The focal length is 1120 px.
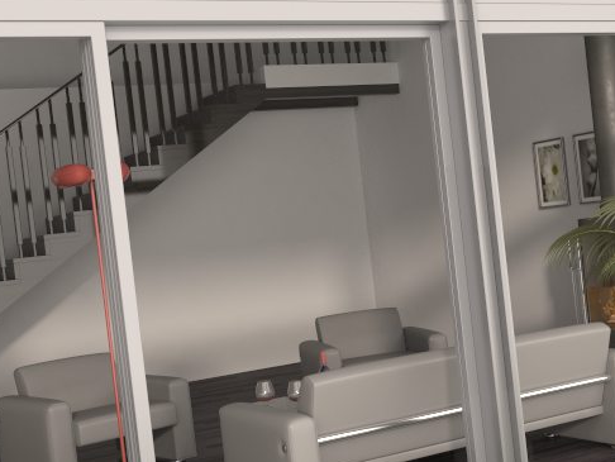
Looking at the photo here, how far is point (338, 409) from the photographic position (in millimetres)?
5183

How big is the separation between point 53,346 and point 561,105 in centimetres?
524

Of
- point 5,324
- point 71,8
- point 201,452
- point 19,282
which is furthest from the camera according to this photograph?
point 5,324

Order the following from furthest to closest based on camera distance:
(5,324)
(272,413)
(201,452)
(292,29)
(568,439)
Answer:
(5,324), (201,452), (568,439), (272,413), (292,29)

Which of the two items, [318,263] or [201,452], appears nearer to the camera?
[201,452]

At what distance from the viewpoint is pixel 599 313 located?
838 centimetres

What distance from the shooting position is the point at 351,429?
5.22m

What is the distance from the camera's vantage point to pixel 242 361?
1169cm

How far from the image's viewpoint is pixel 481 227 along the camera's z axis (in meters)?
4.96

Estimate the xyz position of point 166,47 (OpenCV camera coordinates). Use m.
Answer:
(-1.28, -1.68, 10.46)

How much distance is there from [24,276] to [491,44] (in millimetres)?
4564

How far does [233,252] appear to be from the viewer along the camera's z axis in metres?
11.7

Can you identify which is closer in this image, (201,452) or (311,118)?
(201,452)

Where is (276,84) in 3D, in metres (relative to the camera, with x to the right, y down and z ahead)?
(-0.29, -1.41, 10.92)

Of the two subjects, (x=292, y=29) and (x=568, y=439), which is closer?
(x=292, y=29)

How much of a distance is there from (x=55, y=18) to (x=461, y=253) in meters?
2.00

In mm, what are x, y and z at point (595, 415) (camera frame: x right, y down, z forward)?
(1588, 1021, 6065)

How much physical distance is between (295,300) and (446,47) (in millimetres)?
7231

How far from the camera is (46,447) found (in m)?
6.66

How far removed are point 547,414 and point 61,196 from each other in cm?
550

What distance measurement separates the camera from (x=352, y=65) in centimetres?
1131

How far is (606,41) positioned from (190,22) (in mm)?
4343

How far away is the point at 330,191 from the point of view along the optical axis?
12256 millimetres
